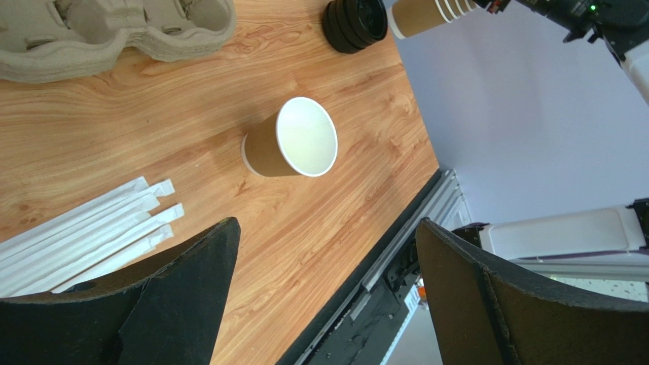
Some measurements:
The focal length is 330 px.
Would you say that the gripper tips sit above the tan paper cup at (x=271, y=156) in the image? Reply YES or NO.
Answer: NO.
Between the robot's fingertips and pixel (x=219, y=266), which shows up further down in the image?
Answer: Pixel (x=219, y=266).
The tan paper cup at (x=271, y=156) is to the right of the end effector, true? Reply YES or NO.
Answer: NO.
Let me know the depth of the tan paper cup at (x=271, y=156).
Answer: 0.349 m.
